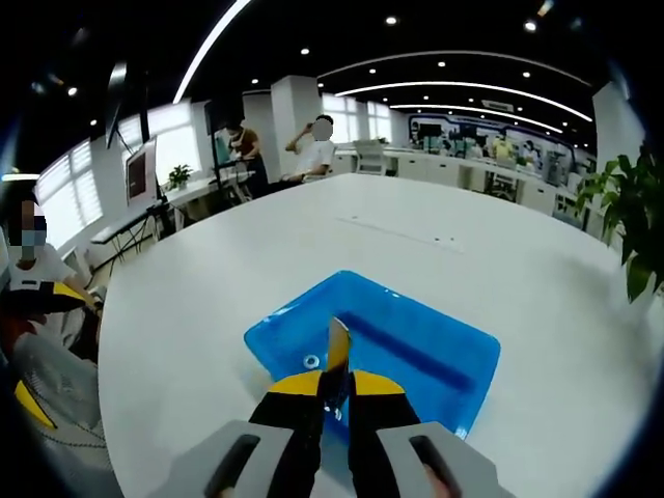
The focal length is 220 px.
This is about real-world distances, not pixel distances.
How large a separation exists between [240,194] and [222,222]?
158.0 cm

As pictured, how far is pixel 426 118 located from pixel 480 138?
1.958m

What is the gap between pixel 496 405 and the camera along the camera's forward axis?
12.0 centimetres

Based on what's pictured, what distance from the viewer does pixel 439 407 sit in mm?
134

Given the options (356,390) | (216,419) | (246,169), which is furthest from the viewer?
(246,169)

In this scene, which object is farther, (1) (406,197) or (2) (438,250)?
(1) (406,197)

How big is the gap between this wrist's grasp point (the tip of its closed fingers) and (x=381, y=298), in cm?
8.3

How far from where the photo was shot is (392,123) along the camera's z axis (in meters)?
5.000

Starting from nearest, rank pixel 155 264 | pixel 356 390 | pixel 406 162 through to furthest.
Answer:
pixel 356 390 → pixel 155 264 → pixel 406 162

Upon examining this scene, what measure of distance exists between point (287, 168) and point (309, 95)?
1.340 m

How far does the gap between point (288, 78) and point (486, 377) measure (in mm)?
3818

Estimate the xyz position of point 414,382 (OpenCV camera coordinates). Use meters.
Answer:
(0.067, 0.102, 0.159)

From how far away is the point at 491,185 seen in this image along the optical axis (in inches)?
121.99

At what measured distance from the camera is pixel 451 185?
1938mm

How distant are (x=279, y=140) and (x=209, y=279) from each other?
3.627m

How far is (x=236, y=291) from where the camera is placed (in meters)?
0.292

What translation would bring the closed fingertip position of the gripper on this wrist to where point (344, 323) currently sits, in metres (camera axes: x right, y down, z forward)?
(0.006, 0.001, 0.099)

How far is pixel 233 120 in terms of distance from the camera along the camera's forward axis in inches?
47.58

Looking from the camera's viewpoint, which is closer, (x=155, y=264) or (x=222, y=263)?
(x=222, y=263)

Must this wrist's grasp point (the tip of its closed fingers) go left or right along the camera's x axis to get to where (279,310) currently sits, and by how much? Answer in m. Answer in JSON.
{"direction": "left", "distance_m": 0.051}

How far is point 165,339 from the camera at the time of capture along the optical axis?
0.684ft

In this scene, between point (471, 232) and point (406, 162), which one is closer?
point (471, 232)

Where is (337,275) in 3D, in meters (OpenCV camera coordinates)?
(0.002, 0.012, 0.216)

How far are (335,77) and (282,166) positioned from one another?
209.6cm

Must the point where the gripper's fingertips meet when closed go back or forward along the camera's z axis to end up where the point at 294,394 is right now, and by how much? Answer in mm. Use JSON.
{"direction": "back", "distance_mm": 51}

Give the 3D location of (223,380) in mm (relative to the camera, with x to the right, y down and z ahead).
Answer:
(-108, 113, 170)

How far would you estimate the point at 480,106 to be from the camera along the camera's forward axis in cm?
308.0
